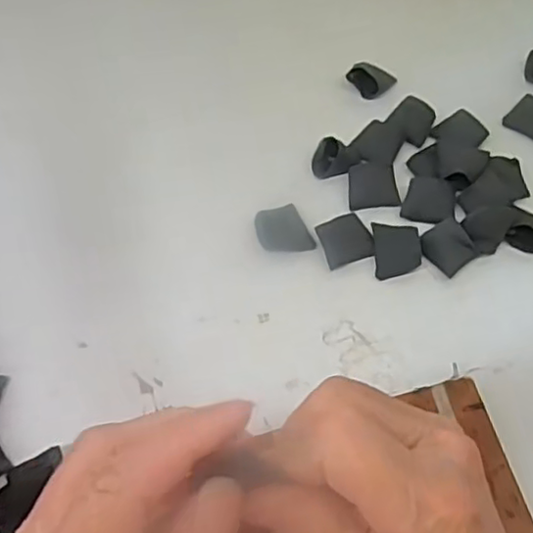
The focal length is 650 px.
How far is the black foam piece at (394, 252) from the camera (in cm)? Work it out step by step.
Edges: (384, 224), (384, 280)
Actual span ≈ 4.3 cm
Span in pixels = 280 − 224 = 56 px
Distance = focal length × actual span / span in pixels = 650 × 4.3 / 56 = 49.9 cm
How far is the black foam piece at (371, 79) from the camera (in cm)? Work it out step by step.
Edges: (355, 64), (383, 93)
Actual span ≈ 3.8 cm
Span in pixels = √((383 − 355)² + (93 − 64)²) = 40 px
Distance = focal length × actual span / span in pixels = 650 × 3.8 / 40 = 61.8 cm
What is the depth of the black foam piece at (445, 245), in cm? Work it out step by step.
Edges: (431, 228), (464, 267)
Actual span ≈ 3.9 cm
Span in pixels = √((464 − 431)² + (267 − 228)²) = 51 px
Distance = focal length × actual span / span in pixels = 650 × 3.9 / 51 = 49.7 cm
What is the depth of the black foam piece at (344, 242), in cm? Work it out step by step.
Edges: (323, 252), (371, 234)
Actual span ≈ 3.9 cm
Span in pixels = √((371 − 323)² + (252 − 234)²) = 51 px
Distance = focal length × actual span / span in pixels = 650 × 3.9 / 51 = 49.7 cm
